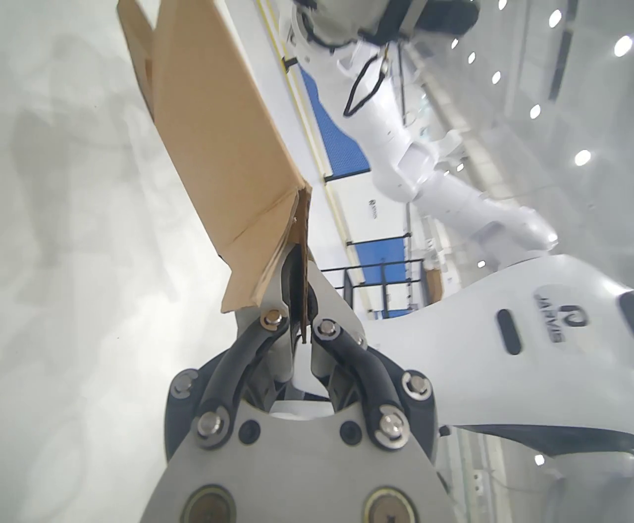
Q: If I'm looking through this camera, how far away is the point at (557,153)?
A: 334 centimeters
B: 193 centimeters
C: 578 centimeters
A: A: 334 centimeters
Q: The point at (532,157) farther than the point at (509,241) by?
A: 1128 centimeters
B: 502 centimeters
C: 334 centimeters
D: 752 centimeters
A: C: 334 centimeters
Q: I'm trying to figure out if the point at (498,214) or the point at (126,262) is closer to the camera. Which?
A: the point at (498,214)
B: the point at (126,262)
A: B: the point at (126,262)
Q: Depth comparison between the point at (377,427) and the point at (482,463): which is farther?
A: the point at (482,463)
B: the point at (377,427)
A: A: the point at (482,463)
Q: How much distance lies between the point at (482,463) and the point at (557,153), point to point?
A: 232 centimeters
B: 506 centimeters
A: B: 506 centimeters
